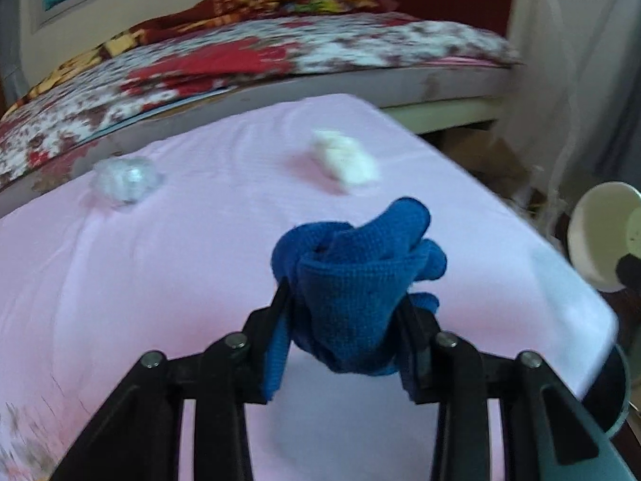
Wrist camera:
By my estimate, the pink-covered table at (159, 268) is 22.2 cm from the camera.
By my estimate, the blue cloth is 8.2 cm from the camera.
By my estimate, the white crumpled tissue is 29.1 cm from the camera.
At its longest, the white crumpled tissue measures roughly 7.8 cm.
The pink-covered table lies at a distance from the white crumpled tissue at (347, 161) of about 21.0 cm.
